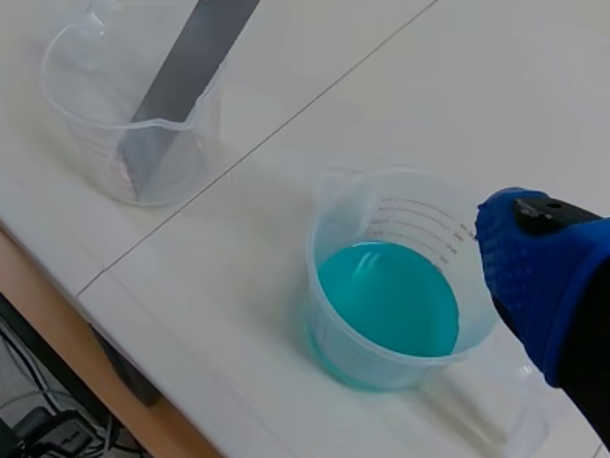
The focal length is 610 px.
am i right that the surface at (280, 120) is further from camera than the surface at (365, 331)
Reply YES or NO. YES
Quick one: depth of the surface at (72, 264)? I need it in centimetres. 34.1
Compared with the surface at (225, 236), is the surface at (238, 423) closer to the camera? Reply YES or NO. YES
